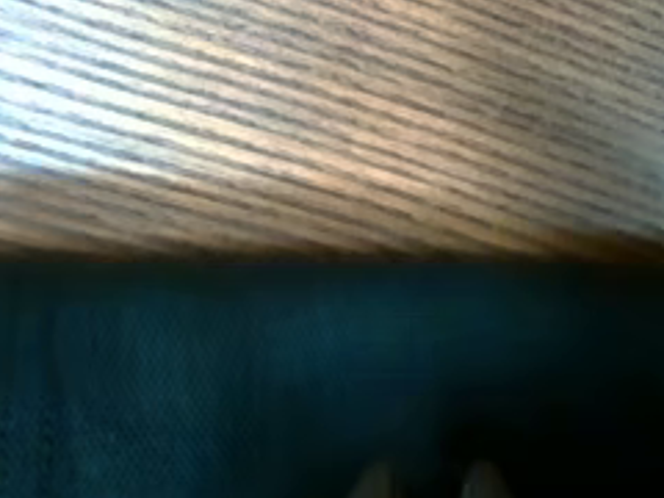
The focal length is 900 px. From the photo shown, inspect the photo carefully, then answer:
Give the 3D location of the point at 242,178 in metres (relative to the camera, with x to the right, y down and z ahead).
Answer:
(-0.012, -0.010, 0.130)

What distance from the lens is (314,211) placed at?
0.133m

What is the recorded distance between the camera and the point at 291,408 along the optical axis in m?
0.126

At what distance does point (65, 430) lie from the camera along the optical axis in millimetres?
121

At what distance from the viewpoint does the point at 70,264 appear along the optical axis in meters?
0.130

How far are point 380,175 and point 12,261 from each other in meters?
0.052

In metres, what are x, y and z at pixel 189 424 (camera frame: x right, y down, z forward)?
(-0.018, 0.023, 0.124)

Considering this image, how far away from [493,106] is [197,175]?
4.3cm

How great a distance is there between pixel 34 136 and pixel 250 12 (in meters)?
0.034

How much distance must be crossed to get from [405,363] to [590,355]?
0.029m

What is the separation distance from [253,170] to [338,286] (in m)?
0.021

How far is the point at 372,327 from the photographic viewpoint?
0.127 m

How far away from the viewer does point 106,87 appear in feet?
0.408

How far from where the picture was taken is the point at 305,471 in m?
0.128

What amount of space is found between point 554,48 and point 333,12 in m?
0.032

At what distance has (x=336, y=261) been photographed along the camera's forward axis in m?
0.135

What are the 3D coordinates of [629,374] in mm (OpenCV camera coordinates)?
(45, 19, 134)

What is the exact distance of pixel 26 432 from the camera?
0.120m
